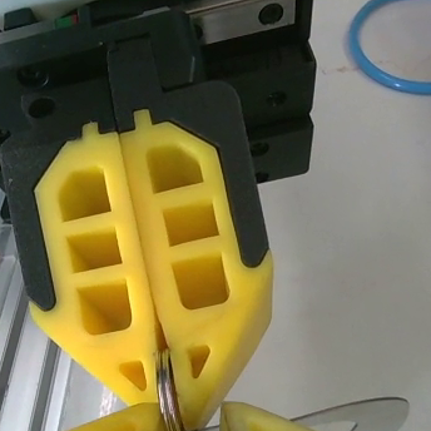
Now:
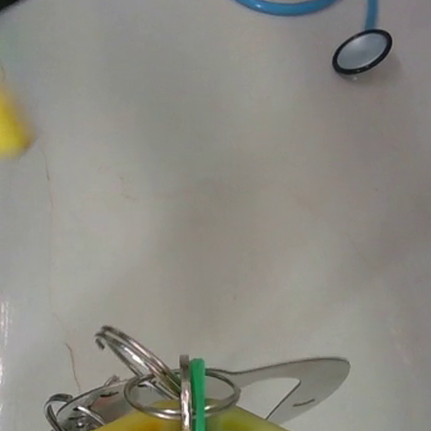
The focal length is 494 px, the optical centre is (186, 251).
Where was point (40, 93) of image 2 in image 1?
hidden
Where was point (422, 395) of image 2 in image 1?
out of view
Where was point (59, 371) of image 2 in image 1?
out of view
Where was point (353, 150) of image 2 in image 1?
out of view
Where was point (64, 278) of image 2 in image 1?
hidden
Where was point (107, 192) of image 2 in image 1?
hidden
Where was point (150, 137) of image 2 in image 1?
[272, 219]
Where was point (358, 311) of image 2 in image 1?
out of view
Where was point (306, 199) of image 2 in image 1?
out of view
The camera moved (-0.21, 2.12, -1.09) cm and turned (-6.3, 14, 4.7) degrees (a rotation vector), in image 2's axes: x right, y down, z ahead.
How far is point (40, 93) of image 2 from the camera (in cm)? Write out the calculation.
Match in image 1: hidden, so can't triangulate
Estimated depth ≈ 37.4 cm
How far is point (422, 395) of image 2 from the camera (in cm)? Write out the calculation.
Match in image 1: out of view, so can't triangulate
Estimated depth ≈ 28.0 cm
